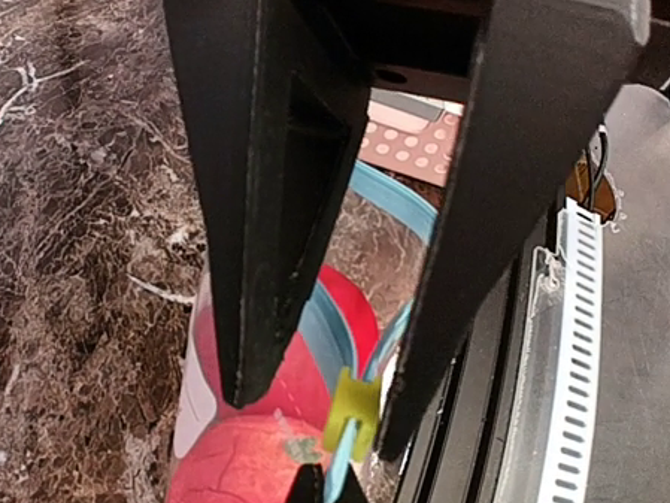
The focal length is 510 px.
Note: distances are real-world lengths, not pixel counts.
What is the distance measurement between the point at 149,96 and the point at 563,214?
337 millimetres

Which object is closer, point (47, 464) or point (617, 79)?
point (617, 79)

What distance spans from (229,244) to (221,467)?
87 mm

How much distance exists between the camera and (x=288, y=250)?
10.2cm

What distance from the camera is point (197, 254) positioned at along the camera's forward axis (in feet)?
0.948

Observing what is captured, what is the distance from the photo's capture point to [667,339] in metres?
0.363

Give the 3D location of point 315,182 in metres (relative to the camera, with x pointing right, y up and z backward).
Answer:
(-0.004, 0.015, -0.108)

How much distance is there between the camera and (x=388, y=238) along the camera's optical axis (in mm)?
335

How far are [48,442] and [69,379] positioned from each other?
35 mm

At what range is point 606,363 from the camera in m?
0.332

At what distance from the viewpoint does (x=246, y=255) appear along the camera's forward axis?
0.079 m

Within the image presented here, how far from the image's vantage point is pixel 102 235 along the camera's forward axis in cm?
27.6

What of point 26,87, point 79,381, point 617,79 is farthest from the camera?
point 26,87

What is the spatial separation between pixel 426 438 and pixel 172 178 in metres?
0.219

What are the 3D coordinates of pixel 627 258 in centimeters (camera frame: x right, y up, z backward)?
(25.4, -1.0, -39.5)

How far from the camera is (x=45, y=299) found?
24.6 cm

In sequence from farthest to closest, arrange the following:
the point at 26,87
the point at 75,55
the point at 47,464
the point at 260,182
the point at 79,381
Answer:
the point at 75,55, the point at 26,87, the point at 79,381, the point at 47,464, the point at 260,182

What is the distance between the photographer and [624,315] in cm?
36.1

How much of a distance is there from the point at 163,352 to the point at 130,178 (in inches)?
4.53

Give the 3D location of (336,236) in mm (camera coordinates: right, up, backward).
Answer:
(1, 9, -324)

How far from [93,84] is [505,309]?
1.091 ft

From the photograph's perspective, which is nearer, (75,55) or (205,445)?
(205,445)

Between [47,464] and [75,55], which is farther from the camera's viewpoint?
[75,55]
